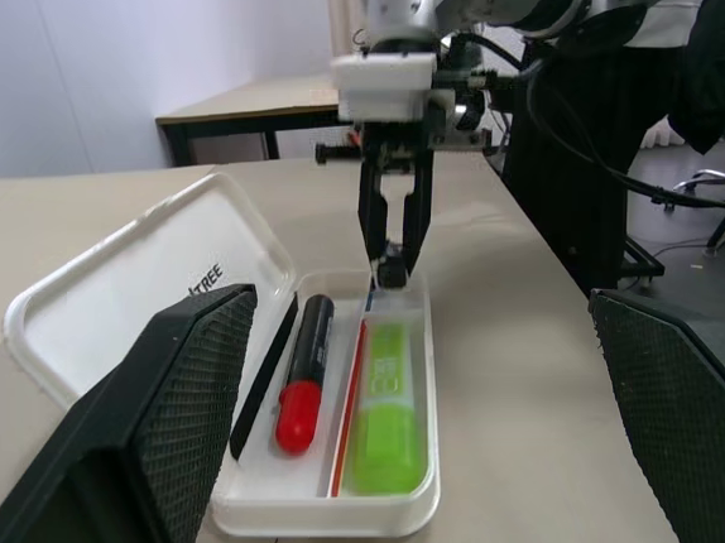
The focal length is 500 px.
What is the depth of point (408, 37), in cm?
25.8
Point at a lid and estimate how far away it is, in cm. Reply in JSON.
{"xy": [75, 325], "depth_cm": 17.6}
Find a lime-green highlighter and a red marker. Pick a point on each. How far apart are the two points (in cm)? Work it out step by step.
Lime-green highlighter: pixel (385, 453), depth ~ 19.3 cm
Red marker: pixel (302, 394), depth ~ 22.9 cm
Gap in the image plane ~ 4.1 cm
Depth gap = 22.9 - 19.3 = 3.6 cm
Total distance = sqrt(gap in the image plane**2 + depth gap**2) = sqrt(4.1**2 + 3.6**2) = 5.5 cm
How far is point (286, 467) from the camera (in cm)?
20.8
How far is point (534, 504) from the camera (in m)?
0.18
